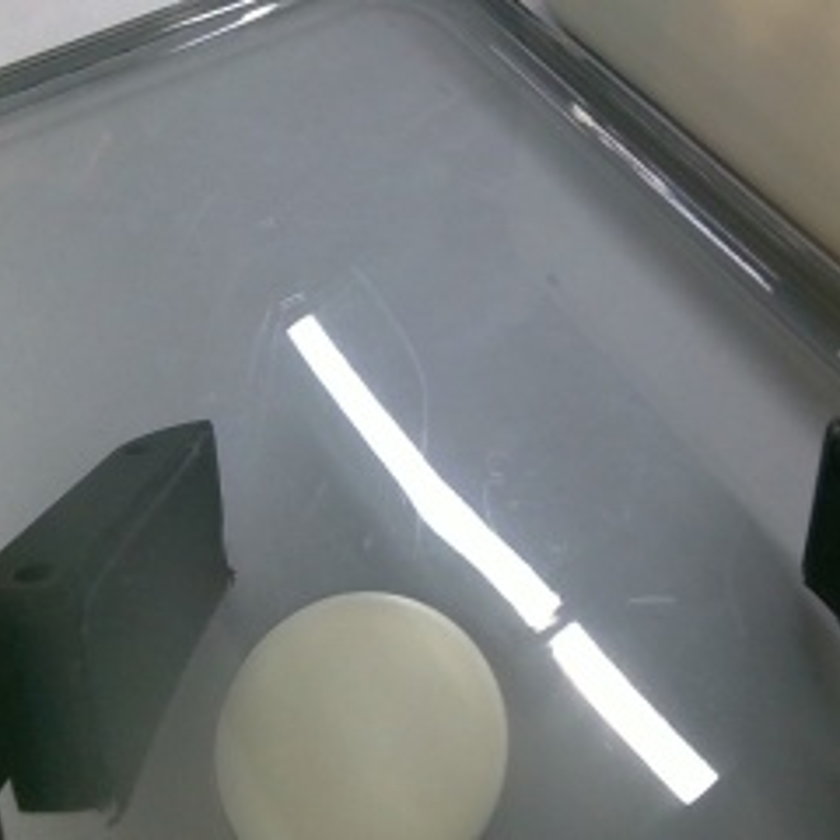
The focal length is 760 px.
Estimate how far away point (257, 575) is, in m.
0.108
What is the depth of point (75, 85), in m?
0.158
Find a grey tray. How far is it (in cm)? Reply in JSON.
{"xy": [57, 264], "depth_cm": 13.5}
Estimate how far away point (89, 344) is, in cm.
12.7
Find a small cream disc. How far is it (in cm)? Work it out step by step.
Pixel: (362, 722)
Edges: (222, 715), (505, 715)
Size in the image = 505 − 222 = 283 px
Real size ≈ 3.6 cm
Distance = focal length × real size / size in the image = 760 × 3.6 / 283 = 9.7 cm
